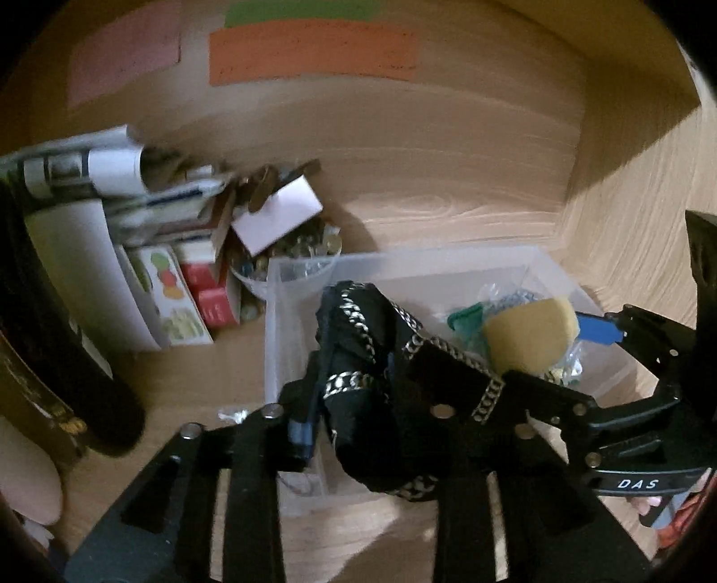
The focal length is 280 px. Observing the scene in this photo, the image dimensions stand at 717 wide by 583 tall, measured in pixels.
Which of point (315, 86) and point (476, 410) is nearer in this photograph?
point (476, 410)

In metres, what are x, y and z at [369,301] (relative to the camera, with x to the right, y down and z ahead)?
(0.005, 0.005, 0.127)

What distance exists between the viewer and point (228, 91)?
18.6 centimetres

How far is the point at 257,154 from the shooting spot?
9.29 inches

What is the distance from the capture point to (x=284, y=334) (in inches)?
6.36

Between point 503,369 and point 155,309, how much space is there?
25.5 centimetres

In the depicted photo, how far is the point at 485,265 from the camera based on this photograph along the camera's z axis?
235 millimetres

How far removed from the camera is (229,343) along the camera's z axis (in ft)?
0.74

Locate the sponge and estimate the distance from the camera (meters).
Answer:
[529,337], 0.128 meters

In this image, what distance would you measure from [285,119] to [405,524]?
33.8 cm

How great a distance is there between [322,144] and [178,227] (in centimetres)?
16.6

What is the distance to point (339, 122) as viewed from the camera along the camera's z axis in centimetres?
23.8

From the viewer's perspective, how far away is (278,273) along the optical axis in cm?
18.8

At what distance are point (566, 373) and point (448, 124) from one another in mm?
277

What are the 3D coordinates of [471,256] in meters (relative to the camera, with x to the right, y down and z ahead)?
(0.099, -0.029, 0.225)

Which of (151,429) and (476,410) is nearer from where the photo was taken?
(476,410)

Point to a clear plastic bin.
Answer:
(403, 265)

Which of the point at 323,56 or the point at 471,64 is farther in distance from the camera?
the point at 471,64

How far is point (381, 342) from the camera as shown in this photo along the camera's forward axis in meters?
0.11
